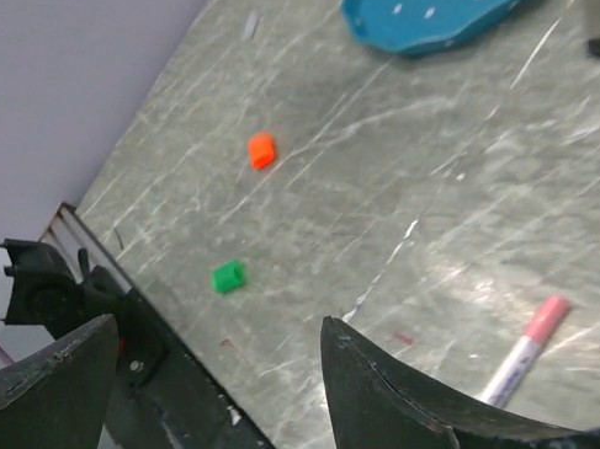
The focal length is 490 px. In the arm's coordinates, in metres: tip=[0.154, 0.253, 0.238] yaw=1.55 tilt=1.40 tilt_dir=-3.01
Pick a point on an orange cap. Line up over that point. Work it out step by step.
Orange cap: at (260, 149)
Going straight down, the gripper lands at: (462, 423)
Gap right in the picture: about -0.140 m
Gap up in the picture: about 0.288 m
Picture right, in the arm's axes = (cos(yaw), sin(yaw)) = (cos(1.55), sin(1.55)) = (0.021, 1.000)
Picture up, in the arm's axes = (-sin(yaw), cos(yaw)) = (-1.000, 0.021)
Move = gap right * picture right + gap up * picture up = -0.140 * (0.021, 1.000) + 0.288 * (-1.000, 0.021) = (-0.291, -0.134) m
Target = tip + move = (0.154, 0.253) + (-0.291, -0.134) = (-0.137, 0.119) m
Length of the move = sqrt((-0.291)^2 + (-0.134)^2) = 0.320 m
Lined up before the move (within 0.02 m)? 0.320 >= 0.02, so no
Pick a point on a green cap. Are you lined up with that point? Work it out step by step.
Green cap: at (227, 276)
Going straight down, the gripper lands at: (462, 423)
Gap right in the picture: about -0.184 m
Gap up in the picture: about 0.155 m
Picture right, in the arm's axes = (cos(yaw), sin(yaw)) = (cos(1.55), sin(1.55)) = (0.021, 1.000)
Picture up, in the arm's axes = (-sin(yaw), cos(yaw)) = (-1.000, 0.021)
Move = gap right * picture right + gap up * picture up = -0.184 * (0.021, 1.000) + 0.155 * (-1.000, 0.021) = (-0.159, -0.181) m
Target = tip + move = (0.154, 0.253) + (-0.159, -0.181) = (-0.005, 0.072) m
Length of the move = sqrt((-0.159)^2 + (-0.181)^2) = 0.241 m
Lined up (within 0.02 m)? 0.241 >= 0.02, so no
